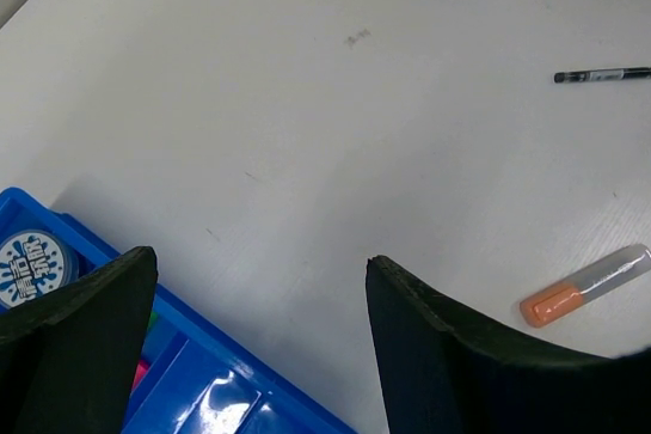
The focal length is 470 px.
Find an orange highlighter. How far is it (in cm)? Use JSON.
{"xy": [631, 261], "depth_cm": 39.7}
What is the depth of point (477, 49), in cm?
45.0
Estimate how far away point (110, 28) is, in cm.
48.3
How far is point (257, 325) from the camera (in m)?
0.409
